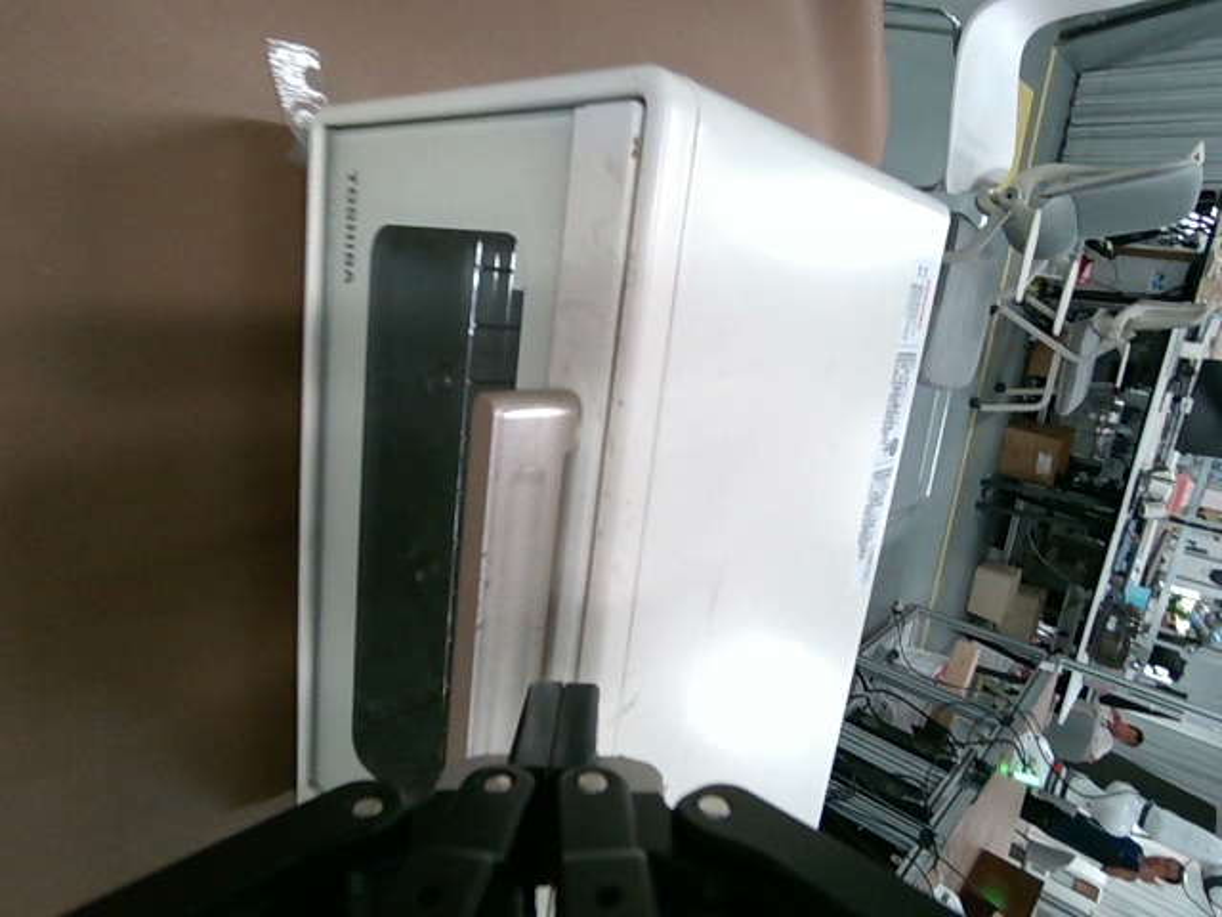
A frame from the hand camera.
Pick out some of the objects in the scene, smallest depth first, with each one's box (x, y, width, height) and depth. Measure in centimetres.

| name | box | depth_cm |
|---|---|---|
| white toaster oven | [300, 67, 649, 756] | 19.5 |
| gray office chair | [920, 145, 283, 243] | 179.5 |

